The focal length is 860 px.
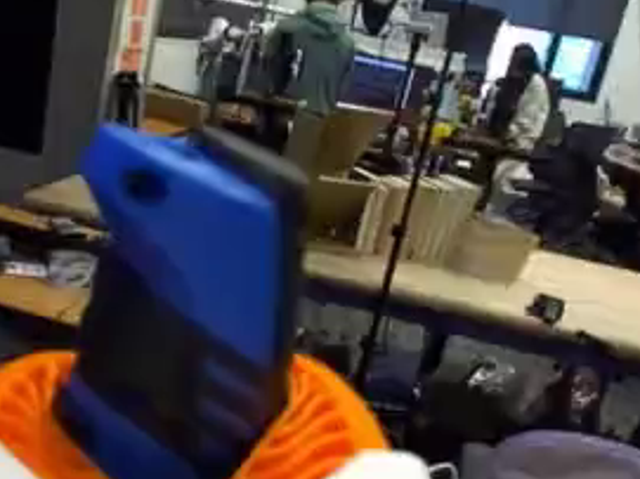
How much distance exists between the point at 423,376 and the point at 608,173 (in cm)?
299.5

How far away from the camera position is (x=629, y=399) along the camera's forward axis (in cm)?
306.3

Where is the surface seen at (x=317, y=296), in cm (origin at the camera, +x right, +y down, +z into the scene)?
(-0.9, 13.6, 209.5)

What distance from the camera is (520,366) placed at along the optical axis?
95.43 inches

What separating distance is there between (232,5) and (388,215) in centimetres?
330.0

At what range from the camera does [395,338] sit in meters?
2.85

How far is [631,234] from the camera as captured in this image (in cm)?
462.5

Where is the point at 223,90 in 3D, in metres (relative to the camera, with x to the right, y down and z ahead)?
(-0.422, -0.641, 3.759)

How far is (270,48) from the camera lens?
11.567 ft

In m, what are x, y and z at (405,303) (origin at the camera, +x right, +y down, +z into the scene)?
(0.184, 0.145, 2.006)

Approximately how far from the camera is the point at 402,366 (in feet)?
8.43

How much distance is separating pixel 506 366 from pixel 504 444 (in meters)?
1.68

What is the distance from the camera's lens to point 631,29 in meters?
5.95

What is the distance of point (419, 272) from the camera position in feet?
7.13

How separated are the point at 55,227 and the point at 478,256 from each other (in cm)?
106.6

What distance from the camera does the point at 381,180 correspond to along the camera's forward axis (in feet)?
7.61

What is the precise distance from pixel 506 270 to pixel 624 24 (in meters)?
4.24
